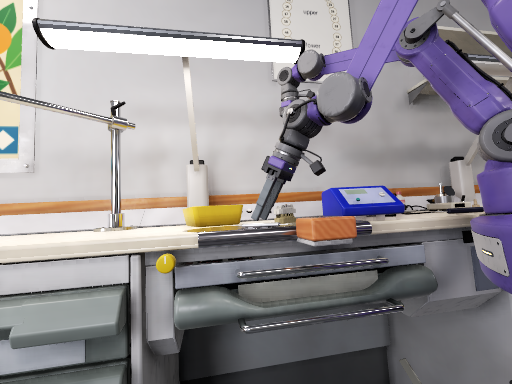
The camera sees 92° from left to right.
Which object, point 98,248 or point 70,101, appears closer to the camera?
point 98,248

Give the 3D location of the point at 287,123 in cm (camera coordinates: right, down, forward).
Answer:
(6.7, -14.5, 52.6)

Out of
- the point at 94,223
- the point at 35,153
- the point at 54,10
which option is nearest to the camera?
the point at 94,223

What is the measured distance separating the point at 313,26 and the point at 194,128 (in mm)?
1023

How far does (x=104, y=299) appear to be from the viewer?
0.451 m

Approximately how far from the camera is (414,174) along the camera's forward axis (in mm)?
1501

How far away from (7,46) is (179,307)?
151.4 cm

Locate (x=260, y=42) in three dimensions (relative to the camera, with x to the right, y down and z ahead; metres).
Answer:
(0.015, -0.512, 0.850)

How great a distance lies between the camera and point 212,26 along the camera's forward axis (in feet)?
4.454

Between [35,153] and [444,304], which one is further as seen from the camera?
[35,153]

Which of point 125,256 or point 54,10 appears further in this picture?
point 54,10

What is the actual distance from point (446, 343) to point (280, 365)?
0.608 m

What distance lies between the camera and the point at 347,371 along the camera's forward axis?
3.527 feet

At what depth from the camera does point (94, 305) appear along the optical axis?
443mm

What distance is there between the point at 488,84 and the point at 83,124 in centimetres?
149.5

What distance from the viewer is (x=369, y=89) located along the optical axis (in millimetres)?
461

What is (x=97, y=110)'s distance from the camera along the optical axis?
120.8 centimetres

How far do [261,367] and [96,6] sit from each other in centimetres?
185.1

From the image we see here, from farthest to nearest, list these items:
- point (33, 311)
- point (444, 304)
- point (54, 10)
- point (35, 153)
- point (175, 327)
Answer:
1. point (54, 10)
2. point (35, 153)
3. point (444, 304)
4. point (175, 327)
5. point (33, 311)

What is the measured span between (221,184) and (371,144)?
91.3cm

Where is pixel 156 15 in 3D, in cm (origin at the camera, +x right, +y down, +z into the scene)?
(-52.4, -92.9, 130.7)

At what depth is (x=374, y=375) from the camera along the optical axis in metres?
1.096

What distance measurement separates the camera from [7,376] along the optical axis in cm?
44.4
